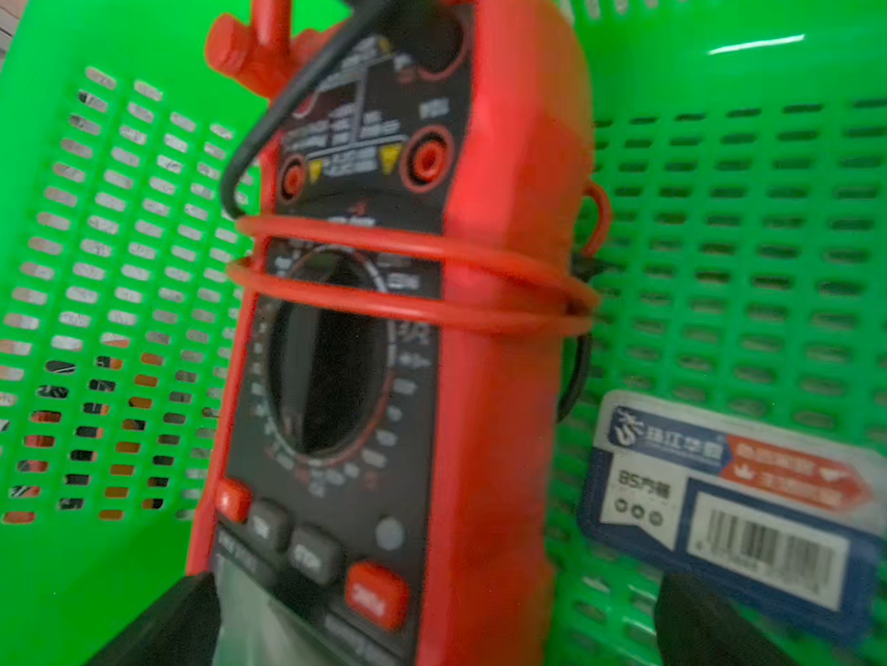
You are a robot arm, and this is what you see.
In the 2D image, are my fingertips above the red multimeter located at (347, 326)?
No.
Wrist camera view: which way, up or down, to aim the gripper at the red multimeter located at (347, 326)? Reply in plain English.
That's a move up.
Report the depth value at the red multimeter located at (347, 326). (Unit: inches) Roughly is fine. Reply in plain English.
3 inches, roughly.
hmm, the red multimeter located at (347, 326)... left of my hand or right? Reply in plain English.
Looks like left.
